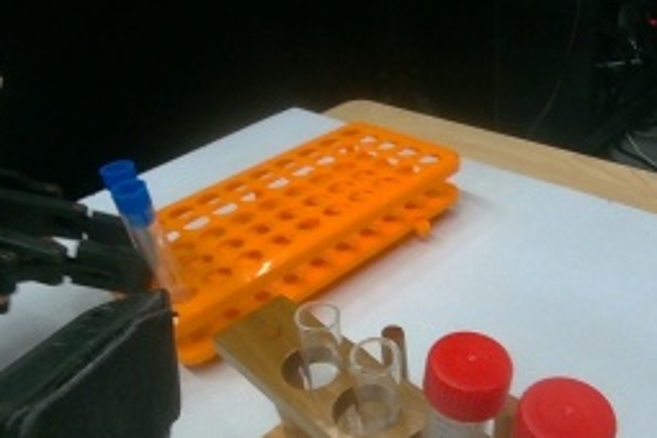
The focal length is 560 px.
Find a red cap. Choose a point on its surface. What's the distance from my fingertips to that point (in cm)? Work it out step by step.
Where the fingertips would meet: pixel (435, 312), depth ≈ 11.2 cm
Red cap: pixel (470, 364), depth ≈ 13.2 cm
Forward = object depth − fingertip depth = 13.2 − 11.2 = 2.0 cm
Right of the fingertips ≈ 1.0 cm
Down from the fingertips ≈ 1.3 cm
Total distance = √(forward² + right² + down²) = √(2.0² + 1.0² + 1.3²) = 2.6 cm
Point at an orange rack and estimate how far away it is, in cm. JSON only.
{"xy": [276, 230], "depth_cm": 35.4}
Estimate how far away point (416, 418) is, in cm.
17.8
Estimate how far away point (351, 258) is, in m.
0.368
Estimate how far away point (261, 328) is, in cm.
22.1
